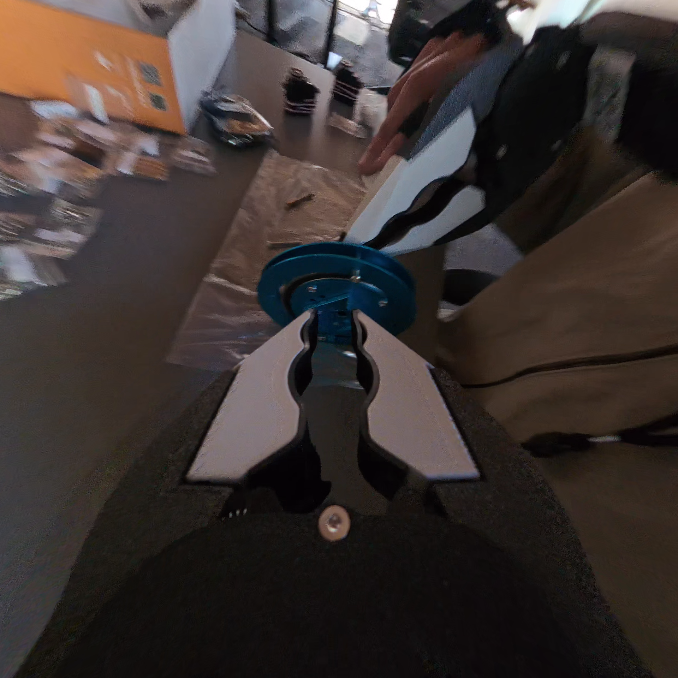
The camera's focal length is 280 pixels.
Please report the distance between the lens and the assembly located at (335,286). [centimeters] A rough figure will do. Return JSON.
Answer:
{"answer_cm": 18}
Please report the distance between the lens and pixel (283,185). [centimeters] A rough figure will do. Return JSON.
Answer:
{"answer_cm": 35}
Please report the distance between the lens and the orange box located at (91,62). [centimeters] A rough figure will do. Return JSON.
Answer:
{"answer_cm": 28}
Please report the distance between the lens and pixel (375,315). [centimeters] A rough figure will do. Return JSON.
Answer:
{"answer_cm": 20}
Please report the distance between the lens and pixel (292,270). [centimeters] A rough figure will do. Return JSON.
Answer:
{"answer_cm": 17}
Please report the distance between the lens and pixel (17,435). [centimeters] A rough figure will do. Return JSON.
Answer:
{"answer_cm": 18}
